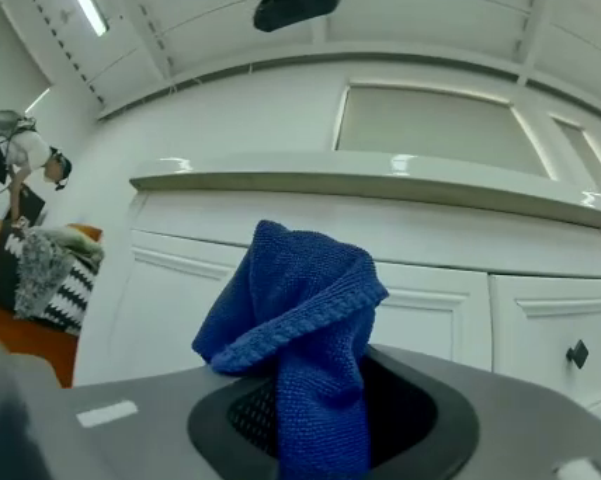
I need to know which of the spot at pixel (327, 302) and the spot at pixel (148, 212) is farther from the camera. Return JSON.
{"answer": "spot at pixel (148, 212)"}
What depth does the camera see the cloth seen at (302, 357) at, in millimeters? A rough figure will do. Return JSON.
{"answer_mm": 75}
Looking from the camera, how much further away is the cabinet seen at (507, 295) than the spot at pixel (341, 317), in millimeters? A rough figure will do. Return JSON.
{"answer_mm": 98}
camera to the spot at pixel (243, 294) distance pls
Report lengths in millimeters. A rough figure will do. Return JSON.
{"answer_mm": 98}
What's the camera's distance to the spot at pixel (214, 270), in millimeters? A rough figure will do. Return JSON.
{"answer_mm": 286}
